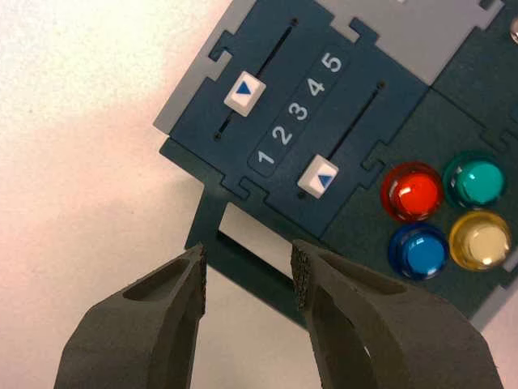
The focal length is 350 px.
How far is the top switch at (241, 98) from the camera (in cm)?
18.8
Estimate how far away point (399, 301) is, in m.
0.081
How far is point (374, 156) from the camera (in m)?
0.193
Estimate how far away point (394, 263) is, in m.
0.198
